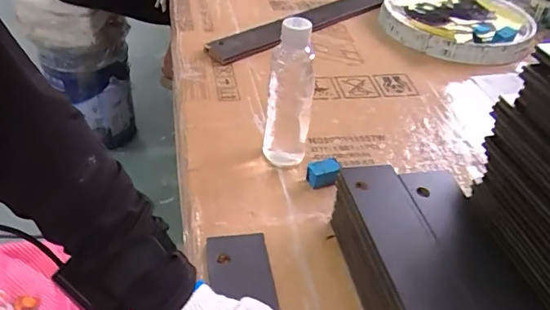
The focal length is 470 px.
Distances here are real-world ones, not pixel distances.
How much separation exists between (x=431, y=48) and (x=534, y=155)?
1.201 ft

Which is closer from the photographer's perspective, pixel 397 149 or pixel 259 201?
pixel 259 201

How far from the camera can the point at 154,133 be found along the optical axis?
1.75 m

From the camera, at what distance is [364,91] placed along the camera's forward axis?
71.3cm

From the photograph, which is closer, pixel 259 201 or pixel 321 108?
pixel 259 201

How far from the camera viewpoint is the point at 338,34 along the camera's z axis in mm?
839

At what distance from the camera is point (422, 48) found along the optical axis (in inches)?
30.48

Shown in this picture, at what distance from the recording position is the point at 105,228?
13.60 inches

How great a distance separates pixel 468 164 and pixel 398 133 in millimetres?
101

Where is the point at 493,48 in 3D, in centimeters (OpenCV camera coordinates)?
(35.1, -17.1, 74.8)

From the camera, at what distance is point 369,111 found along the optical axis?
2.287ft

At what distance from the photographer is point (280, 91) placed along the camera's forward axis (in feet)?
1.82

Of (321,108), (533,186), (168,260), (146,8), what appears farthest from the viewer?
(146,8)

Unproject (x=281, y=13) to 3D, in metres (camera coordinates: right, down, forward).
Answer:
(0.013, -0.270, 0.887)

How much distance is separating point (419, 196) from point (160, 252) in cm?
26.3

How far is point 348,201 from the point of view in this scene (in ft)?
1.52

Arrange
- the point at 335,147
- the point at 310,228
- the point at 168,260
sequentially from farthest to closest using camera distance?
the point at 335,147
the point at 310,228
the point at 168,260

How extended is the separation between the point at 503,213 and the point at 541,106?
4.65 inches

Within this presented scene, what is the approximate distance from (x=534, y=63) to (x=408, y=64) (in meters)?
0.34

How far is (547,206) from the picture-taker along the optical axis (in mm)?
432

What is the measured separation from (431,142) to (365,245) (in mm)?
257

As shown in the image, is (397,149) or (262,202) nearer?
(262,202)

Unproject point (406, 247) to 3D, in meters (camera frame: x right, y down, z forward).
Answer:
(0.127, 0.089, 0.448)
